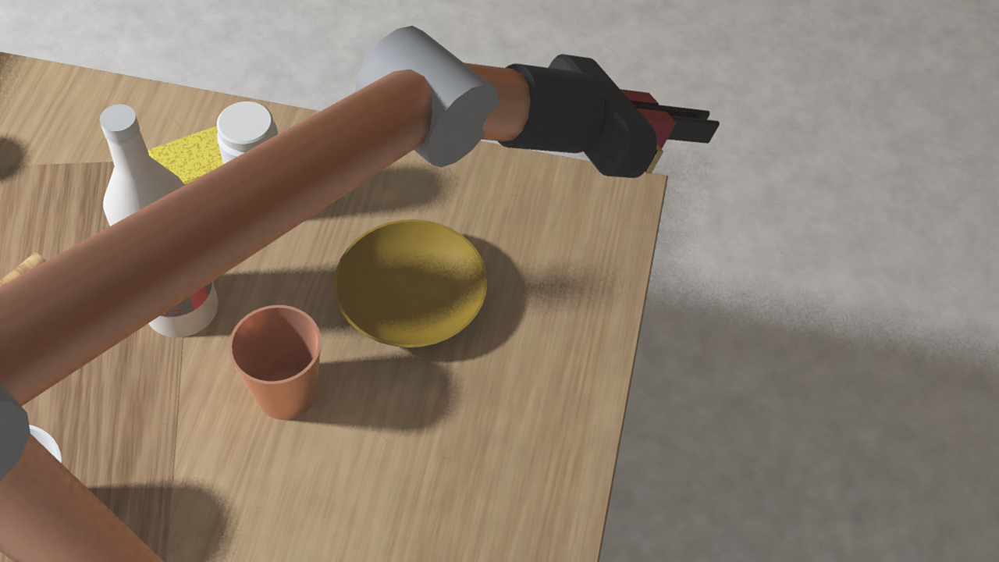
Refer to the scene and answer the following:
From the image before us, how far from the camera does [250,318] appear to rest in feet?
3.985

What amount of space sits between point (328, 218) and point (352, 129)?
0.634 metres

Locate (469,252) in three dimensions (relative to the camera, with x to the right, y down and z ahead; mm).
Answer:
(-32, -30, 1346)

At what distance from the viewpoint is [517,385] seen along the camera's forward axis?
128.9cm

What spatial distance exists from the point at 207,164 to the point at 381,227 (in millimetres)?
207

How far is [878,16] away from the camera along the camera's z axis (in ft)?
9.286

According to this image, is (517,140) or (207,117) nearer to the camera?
(517,140)

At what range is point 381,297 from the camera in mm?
1338

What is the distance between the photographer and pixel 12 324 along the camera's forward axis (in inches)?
22.05

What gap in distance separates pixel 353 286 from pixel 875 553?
120.9cm

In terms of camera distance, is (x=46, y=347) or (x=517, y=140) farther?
(x=517, y=140)

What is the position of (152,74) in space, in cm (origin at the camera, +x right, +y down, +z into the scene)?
(-73.1, -43.5, 267.2)

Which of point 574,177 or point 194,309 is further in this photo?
point 574,177

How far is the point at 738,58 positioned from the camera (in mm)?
2748

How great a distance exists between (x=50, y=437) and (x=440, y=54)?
528mm

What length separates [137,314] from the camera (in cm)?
61.8

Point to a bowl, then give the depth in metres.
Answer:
(410, 283), 1.349 metres

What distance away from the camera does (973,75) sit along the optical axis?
107.88 inches
